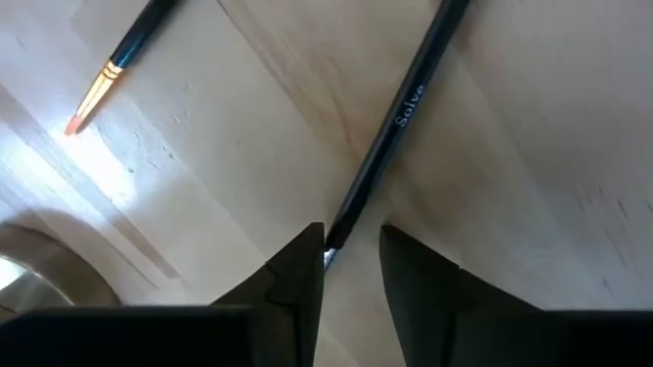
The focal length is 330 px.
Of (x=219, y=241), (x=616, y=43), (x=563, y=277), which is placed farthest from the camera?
(x=219, y=241)

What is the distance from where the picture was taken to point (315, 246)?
0.09m

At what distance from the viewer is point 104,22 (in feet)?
0.33

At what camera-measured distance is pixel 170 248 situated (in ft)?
0.44

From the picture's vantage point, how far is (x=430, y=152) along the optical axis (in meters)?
0.09

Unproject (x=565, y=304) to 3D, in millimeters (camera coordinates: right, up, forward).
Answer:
(74, -37, 102)

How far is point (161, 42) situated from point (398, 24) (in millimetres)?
69

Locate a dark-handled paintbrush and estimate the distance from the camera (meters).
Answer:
[393, 133], 0.091 meters

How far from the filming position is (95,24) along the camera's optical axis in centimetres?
10.1

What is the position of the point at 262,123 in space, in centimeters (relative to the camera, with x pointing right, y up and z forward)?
(-2.0, 1.9, 10.1)

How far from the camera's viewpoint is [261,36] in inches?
3.56

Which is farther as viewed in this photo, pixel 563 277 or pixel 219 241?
pixel 219 241

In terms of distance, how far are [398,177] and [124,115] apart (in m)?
0.09

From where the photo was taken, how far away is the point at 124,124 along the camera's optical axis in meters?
0.11

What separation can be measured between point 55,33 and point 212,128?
60mm

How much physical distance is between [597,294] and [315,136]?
9.7 centimetres

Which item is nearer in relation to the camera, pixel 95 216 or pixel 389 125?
pixel 389 125

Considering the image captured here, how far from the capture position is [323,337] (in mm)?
135
